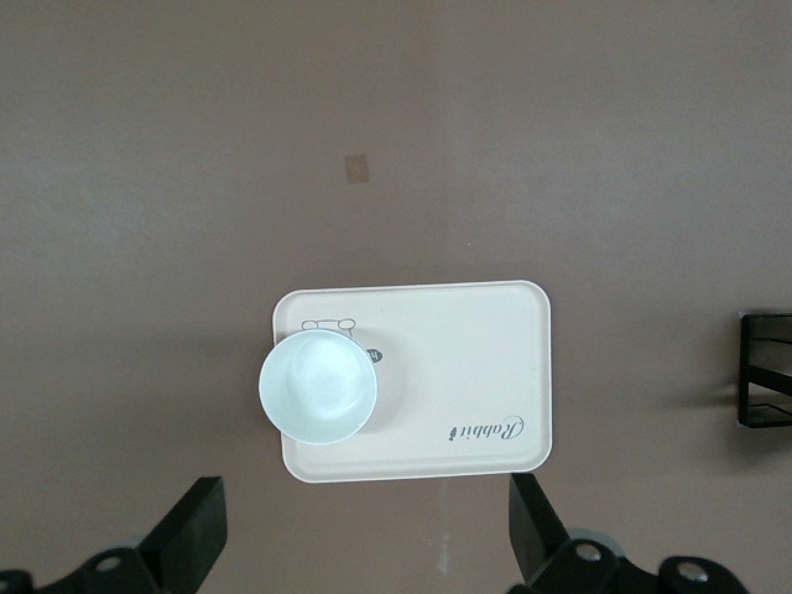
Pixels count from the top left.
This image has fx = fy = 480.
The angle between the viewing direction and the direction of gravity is 5°.
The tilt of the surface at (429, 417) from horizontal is 0°.
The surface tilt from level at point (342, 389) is 5°.
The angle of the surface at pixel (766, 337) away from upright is 88°.
